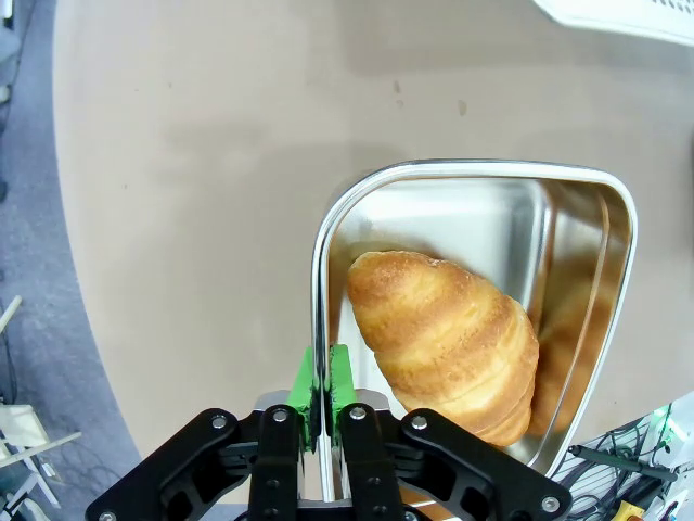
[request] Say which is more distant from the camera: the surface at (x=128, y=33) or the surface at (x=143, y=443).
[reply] the surface at (x=143, y=443)
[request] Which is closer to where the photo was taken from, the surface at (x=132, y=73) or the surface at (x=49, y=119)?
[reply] the surface at (x=132, y=73)
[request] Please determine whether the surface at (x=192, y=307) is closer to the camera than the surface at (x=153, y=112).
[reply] nope
